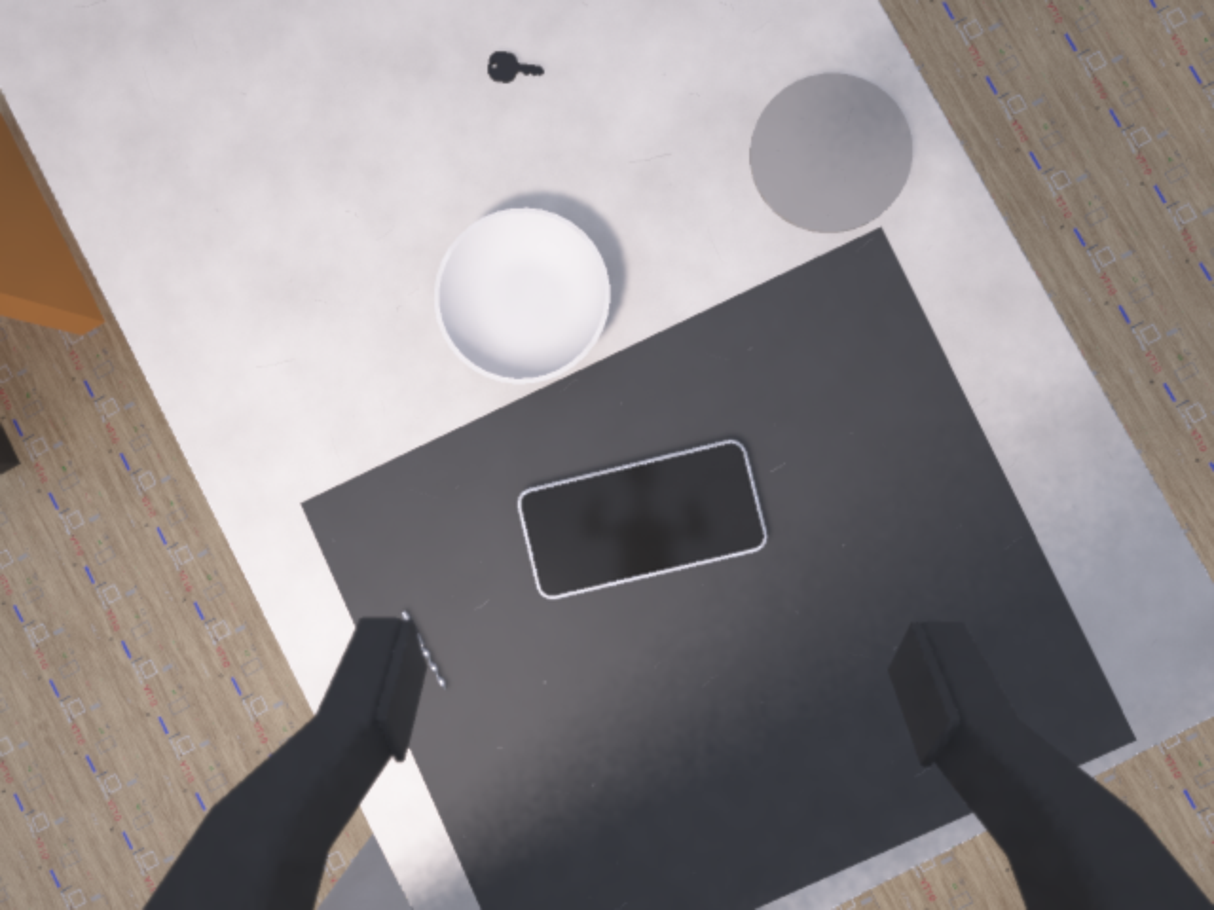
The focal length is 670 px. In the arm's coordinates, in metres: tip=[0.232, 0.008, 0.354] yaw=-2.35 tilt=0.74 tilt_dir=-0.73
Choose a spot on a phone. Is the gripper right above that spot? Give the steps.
Phone: pixel (642, 520)
Going straight down, the gripper lands at: (645, 524)
Offset right in the picture ≈ -0.003 m
Offset up in the picture ≈ 0.003 m
Picture right, in the arm's axes = (cos(yaw), sin(yaw)) = (cos(-2.35), sin(-2.35)) = (-0.703, -0.711)
Picture up, in the arm's axes = (-sin(yaw), cos(yaw)) = (0.711, -0.703)
Move = offset right * picture right + offset up * picture up = -0.003 * (-0.703, -0.711) + 0.003 * (0.711, -0.703) = (0.004, 0.000) m
Target = tip + move = (0.232, 0.008) + (0.004, 0.000) = (0.236, 0.008) m
Length of the move = sqrt(0.004^2 + 0.000^2) = 0.004 m
Lined up (within 0.02 m)? 0.004 < 0.02, so yes
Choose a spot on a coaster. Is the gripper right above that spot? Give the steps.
Coaster: pixel (831, 152)
Going straight down, the gripper lands at: (645, 524)
Offset right in the picture ≈ 0.117 m
Offset up in the picture ≈ 0.239 m
Picture right, in the arm's axes = (cos(yaw), sin(yaw)) = (cos(-2.35), sin(-2.35)) = (-0.703, -0.711)
Picture up, in the arm's axes = (-sin(yaw), cos(yaw)) = (0.711, -0.703)
Move = offset right * picture right + offset up * picture up = 0.117 * (-0.703, -0.711) + 0.239 * (0.711, -0.703) = (0.088, -0.251) m
Target = tip + move = (0.232, 0.008) + (0.088, -0.251) = (0.320, -0.243) m
Length of the move = sqrt(0.088^2 + (-0.251)^2) = 0.266 m
Lined up (within 0.02 m)? 0.266 >= 0.02, so no
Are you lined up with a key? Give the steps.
Key: pixel (509, 67)
Going straight down, the gripper lands at: (645, 524)
Offset right in the picture ≈ -0.092 m
Offset up in the picture ≈ 0.300 m
Picture right, in the arm's axes = (cos(yaw), sin(yaw)) = (cos(-2.35), sin(-2.35)) = (-0.703, -0.711)
Picture up, in the arm's axes = (-sin(yaw), cos(yaw)) = (0.711, -0.703)
Move = offset right * picture right + offset up * picture up = -0.092 * (-0.703, -0.711) + 0.300 * (0.711, -0.703) = (0.278, -0.145) m
Target = tip + move = (0.232, 0.008) + (0.278, -0.145) = (0.510, -0.137) m
Length of the move = sqrt(0.278^2 + (-0.145)^2) = 0.314 m
Lined up (within 0.02 m)? 0.314 >= 0.02, so no
